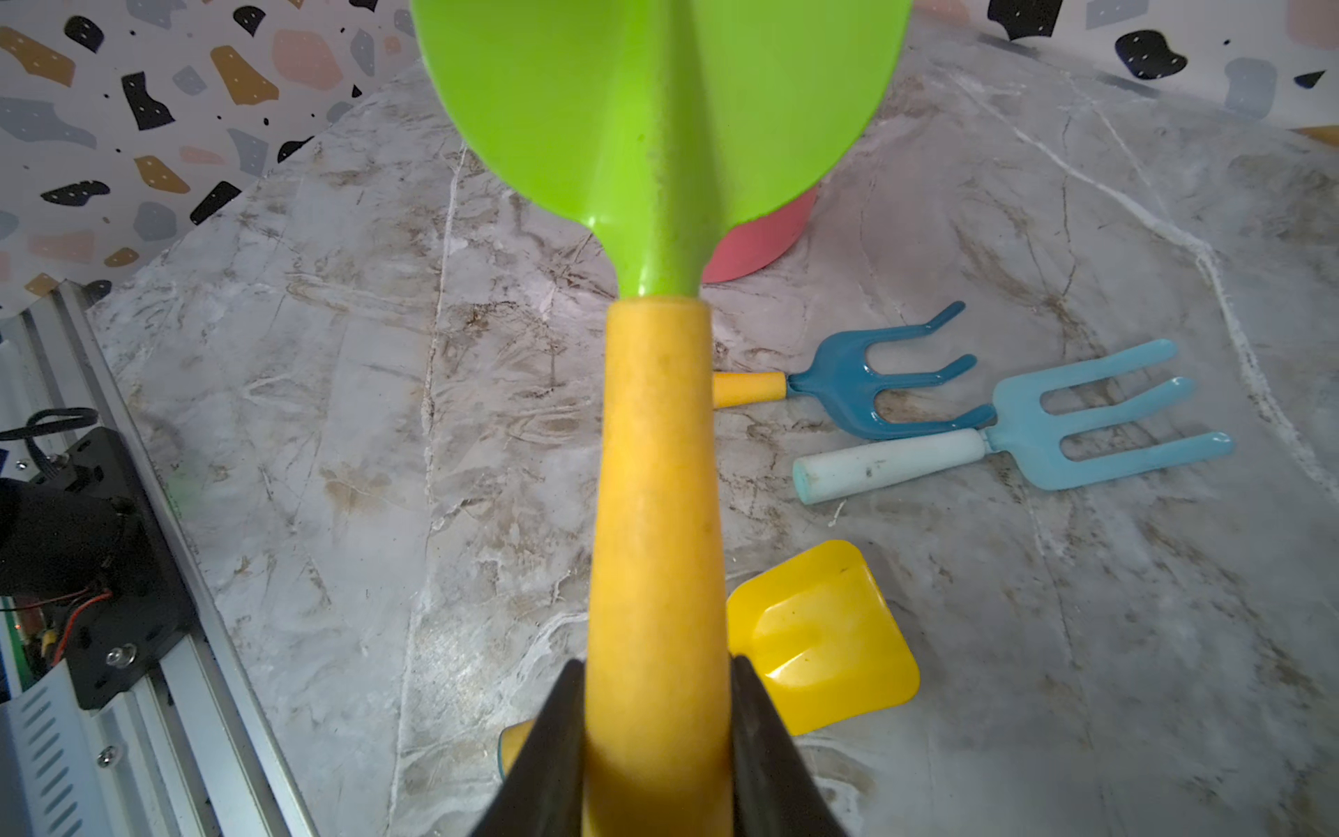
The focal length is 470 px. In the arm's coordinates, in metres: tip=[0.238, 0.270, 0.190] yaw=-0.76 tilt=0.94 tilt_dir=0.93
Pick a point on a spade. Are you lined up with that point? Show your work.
Spade: pixel (659, 109)
Spot straight below the gripper: (662, 683)
Offset right in the image ≈ 0.009 m
Offset up in the image ≈ 0.082 m
Image right, in the arm's axes = (cos(yaw), sin(yaw)) = (cos(-0.76), sin(-0.76)) = (0.725, -0.689)
Image up, in the arm's axes = (-sin(yaw), cos(yaw)) = (0.689, 0.725)
Move = offset right · image right + offset up · image up = 0.009 · (0.725, -0.689) + 0.082 · (0.689, 0.725) = (0.063, 0.053) m
Goal = tip + move = (0.238, 0.270) + (0.063, 0.053) = (0.301, 0.323) m
Length of the move = √(0.063² + 0.053²) = 0.082 m
Lined up (within 0.02 m)? 0.082 ≥ 0.02, so no
